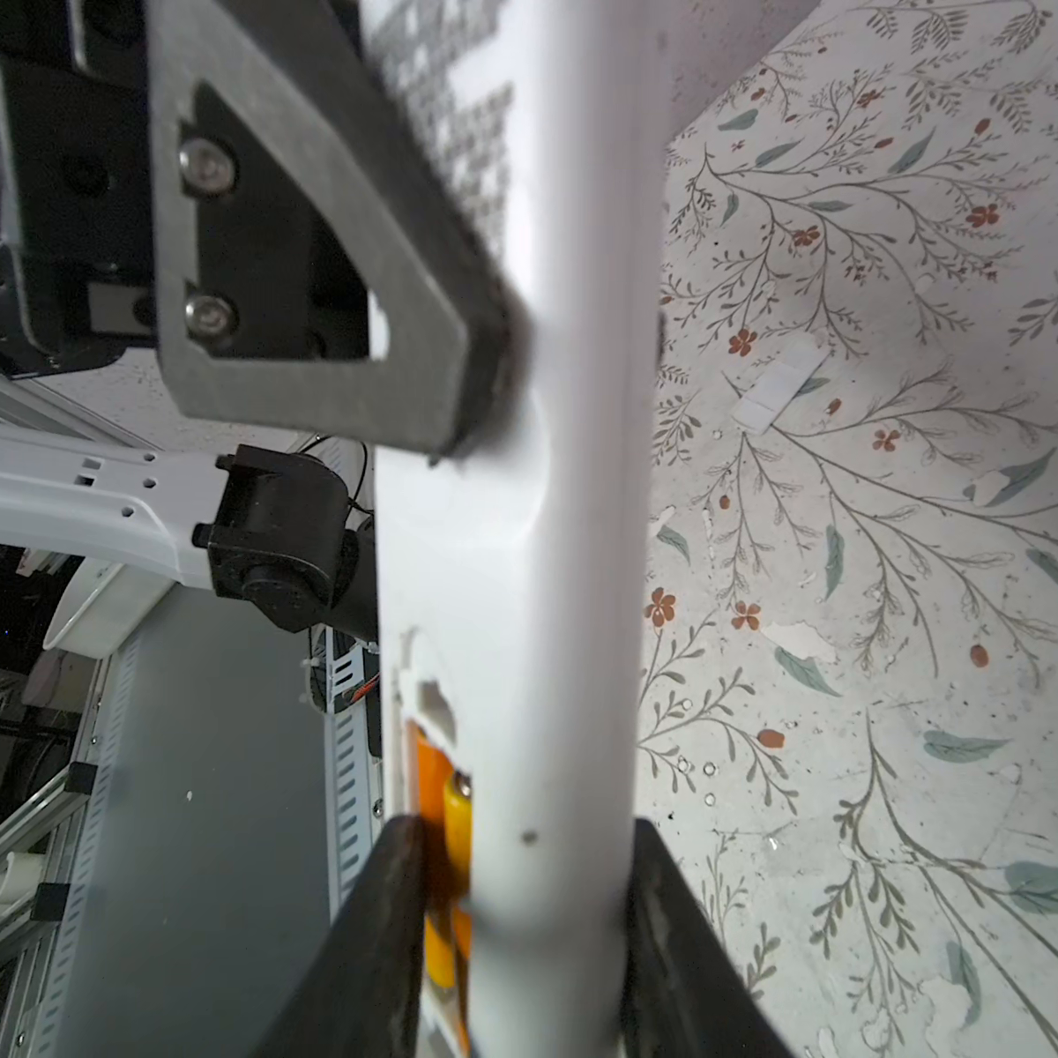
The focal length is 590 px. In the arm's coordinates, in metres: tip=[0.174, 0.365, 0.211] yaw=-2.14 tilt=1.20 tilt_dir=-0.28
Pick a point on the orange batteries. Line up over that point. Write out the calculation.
Orange batteries: pixel (451, 825)
Spot straight below the gripper: (516, 851)
Error right in the image: about 0.003 m
Error up in the image: about 0.001 m
Image right, in the arm's axes = (cos(yaw), sin(yaw)) = (cos(-2.14), sin(-2.14)) = (-0.539, -0.842)
Image up, in the arm's axes = (-sin(yaw), cos(yaw)) = (0.842, -0.539)
Move = error right * image right + error up * image up = 0.003 * (-0.539, -0.842) + 0.001 * (0.842, -0.539) = (-0.001, -0.003) m
Target = tip + move = (0.174, 0.365) + (-0.001, -0.003) = (0.173, 0.362) m
Length of the move = sqrt((-0.001)^2 + (-0.003)^2) = 0.003 m
Lined up already (within 0.02 m)? 0.003 < 0.02, so yes
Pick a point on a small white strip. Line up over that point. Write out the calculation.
Small white strip: pixel (773, 393)
Spot straight below the gripper: (516, 851)
Error right in the image: about 0.045 m
Error up in the image: about 0.234 m
Image right, in the arm's axes = (cos(yaw), sin(yaw)) = (cos(-2.14), sin(-2.14)) = (-0.539, -0.842)
Image up, in the arm's axes = (-sin(yaw), cos(yaw)) = (0.842, -0.539)
Move = error right * image right + error up * image up = 0.045 * (-0.539, -0.842) + 0.234 * (0.842, -0.539) = (0.173, -0.164) m
Target = tip + move = (0.174, 0.365) + (0.173, -0.164) = (0.347, 0.201) m
Length of the move = sqrt(0.173^2 + (-0.164)^2) = 0.238 m
Lined up already (within 0.02 m)? 0.238 >= 0.02, so no
